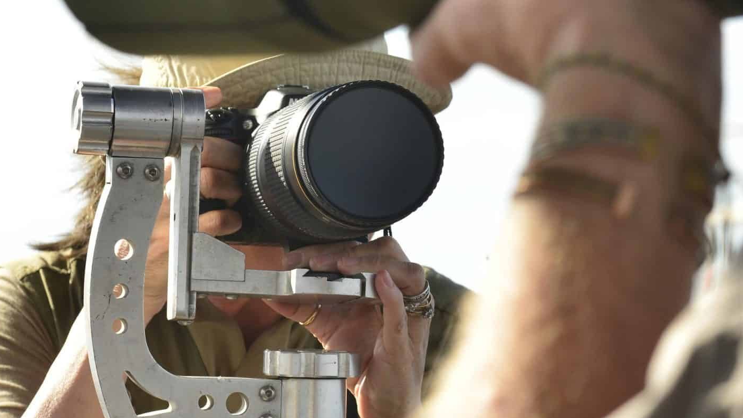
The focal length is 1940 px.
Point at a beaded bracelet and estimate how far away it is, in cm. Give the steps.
Location: (630, 145)
Edge pixels: (541, 129), (728, 178)
Size in the image = sqrt((728 - 541)**2 + (178 - 129)**2) = 193 px
True size ~ 6.8 cm
Depth = focal length * true size / size in the image = 1940 * 6.8 / 193 = 68.4 cm
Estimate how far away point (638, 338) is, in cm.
68.3
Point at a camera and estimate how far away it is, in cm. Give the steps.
Location: (329, 162)
Edge pixels: (203, 200), (442, 142)
Size in the image = sqrt((442 - 203)**2 + (200 - 142)**2) = 246 px
True size ~ 14.6 cm
Depth = focal length * true size / size in the image = 1940 * 14.6 / 246 = 115.1 cm
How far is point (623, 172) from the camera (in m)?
0.69
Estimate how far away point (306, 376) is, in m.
1.20
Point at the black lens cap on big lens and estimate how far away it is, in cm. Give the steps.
Location: (373, 150)
Edge pixels: (333, 88), (411, 212)
Size in the image = sqrt((411 - 333)**2 + (212 - 88)**2) = 146 px
True size ~ 8.6 cm
Depth = focal length * true size / size in the image = 1940 * 8.6 / 146 = 114.3 cm
